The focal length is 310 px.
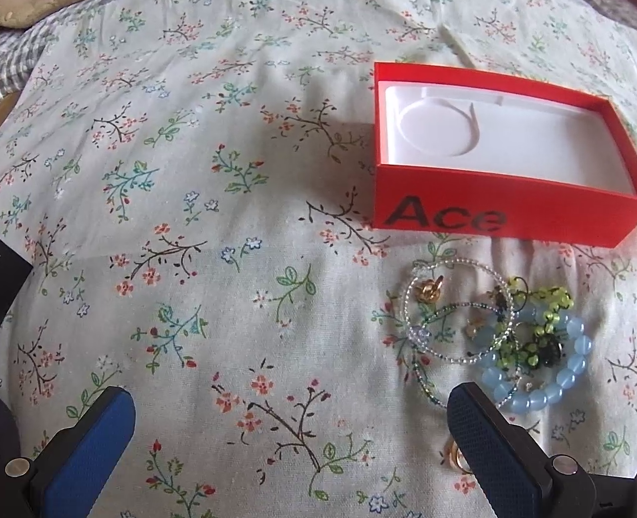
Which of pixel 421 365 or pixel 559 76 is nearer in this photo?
pixel 421 365

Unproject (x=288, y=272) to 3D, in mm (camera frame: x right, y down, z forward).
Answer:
(-16, 7, 202)

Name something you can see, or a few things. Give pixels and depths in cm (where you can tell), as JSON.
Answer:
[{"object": "gold ring", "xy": [454, 456]}, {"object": "floral bedsheet", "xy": [243, 188], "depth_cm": 23.0}, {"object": "blue bead bracelet", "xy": [560, 379]}, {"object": "open red box", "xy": [506, 220], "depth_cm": 19.5}]

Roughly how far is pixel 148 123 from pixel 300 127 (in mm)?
128

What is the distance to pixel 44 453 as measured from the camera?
0.192 ft

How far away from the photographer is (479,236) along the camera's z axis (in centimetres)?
21.3

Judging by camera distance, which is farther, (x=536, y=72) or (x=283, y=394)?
(x=536, y=72)

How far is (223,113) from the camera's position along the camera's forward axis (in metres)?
0.267

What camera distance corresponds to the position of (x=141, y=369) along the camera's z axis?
175 mm

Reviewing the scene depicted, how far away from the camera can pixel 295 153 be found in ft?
0.797

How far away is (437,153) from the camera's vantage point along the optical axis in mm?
203

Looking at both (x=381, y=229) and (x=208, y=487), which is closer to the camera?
(x=208, y=487)

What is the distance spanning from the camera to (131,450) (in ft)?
0.503

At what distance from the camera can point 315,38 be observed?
1.133 ft

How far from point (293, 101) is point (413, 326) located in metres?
0.192

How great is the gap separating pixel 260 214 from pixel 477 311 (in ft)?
0.453

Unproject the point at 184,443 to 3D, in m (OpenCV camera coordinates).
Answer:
(-0.066, 0.091, 0.158)

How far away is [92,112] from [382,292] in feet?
1.014
